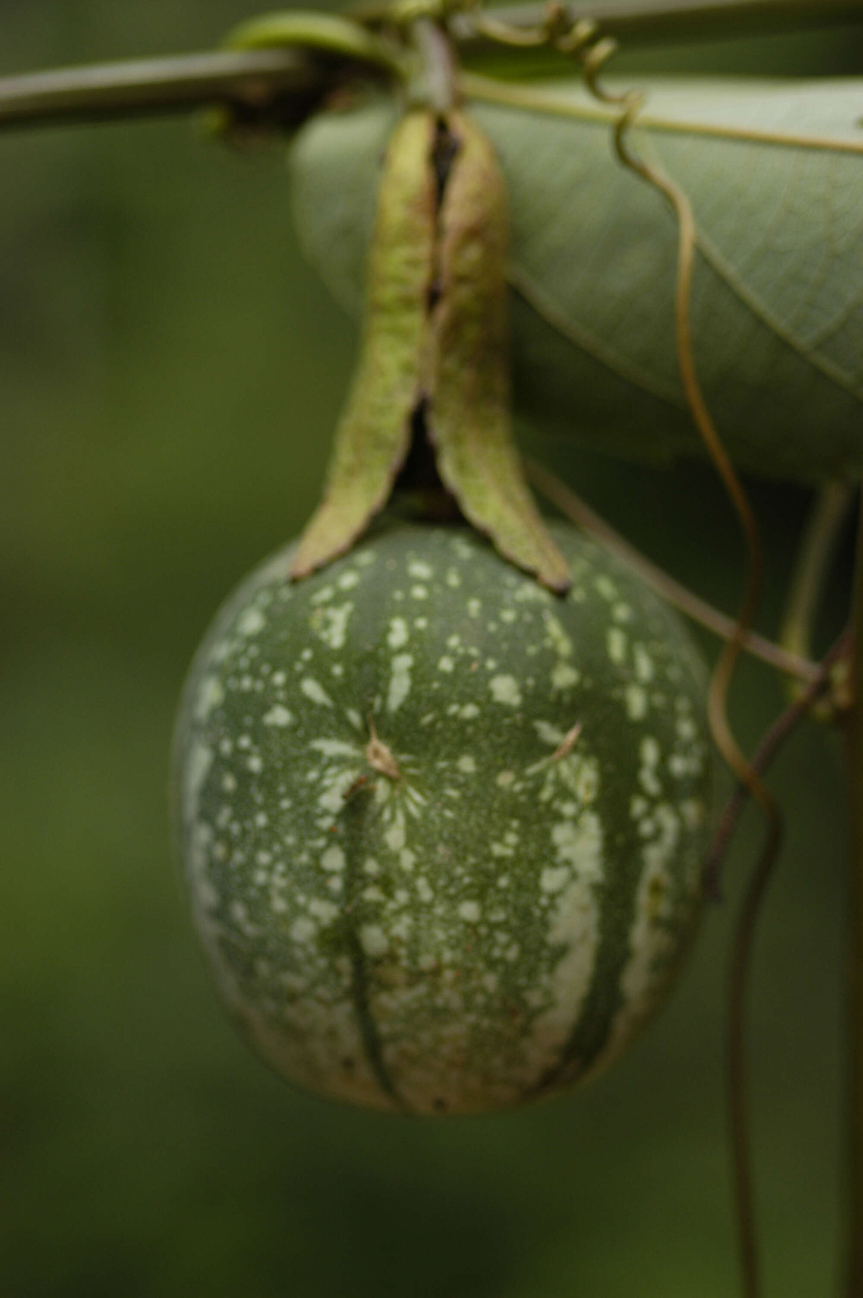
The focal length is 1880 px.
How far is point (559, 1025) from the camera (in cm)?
17.6
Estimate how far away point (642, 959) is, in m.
0.18
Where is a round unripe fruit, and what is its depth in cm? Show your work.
Position in the image: (442, 815)
Edge pixels: (426, 1111), (462, 530)
Span in pixels = √((462 - 426)² + (1111 - 530)²) = 582 px
Actual span ≈ 5.4 cm
Depth = focal length × actual span / span in pixels = 1880 × 5.4 / 582 = 17.4 cm
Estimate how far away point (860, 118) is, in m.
0.18
